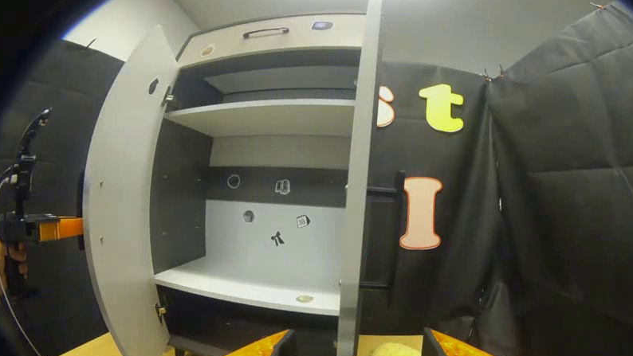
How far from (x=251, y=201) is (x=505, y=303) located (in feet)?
3.380

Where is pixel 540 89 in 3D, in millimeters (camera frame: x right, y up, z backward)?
(723, 412, -582)

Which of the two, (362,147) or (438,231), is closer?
(362,147)

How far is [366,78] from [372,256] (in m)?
0.837

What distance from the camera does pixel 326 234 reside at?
2.306 ft

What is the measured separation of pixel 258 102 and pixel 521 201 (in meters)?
0.885

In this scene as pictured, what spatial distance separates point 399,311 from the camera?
0.858 meters

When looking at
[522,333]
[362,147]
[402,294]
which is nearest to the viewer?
[362,147]

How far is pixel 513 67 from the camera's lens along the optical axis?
0.762 m

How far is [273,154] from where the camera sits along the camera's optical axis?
0.756m

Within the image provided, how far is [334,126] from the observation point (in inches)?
24.66

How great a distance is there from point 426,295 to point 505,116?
92.3cm

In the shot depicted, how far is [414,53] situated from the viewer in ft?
3.552

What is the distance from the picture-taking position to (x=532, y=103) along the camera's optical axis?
24.92 inches

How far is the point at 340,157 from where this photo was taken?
729 mm

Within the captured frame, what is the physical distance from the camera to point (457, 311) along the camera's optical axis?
80.4cm

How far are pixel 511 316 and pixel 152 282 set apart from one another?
1157 mm

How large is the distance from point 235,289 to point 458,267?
0.849 m

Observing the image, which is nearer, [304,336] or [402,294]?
[304,336]

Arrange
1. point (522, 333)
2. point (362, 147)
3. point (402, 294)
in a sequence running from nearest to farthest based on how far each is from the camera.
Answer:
point (362, 147) < point (522, 333) < point (402, 294)

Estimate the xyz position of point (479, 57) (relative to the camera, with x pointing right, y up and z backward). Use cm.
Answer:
(79.3, 79.3, -102.2)

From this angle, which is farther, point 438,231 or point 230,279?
point 438,231

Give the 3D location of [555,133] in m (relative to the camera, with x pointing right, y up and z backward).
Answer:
(0.685, 0.207, -0.508)
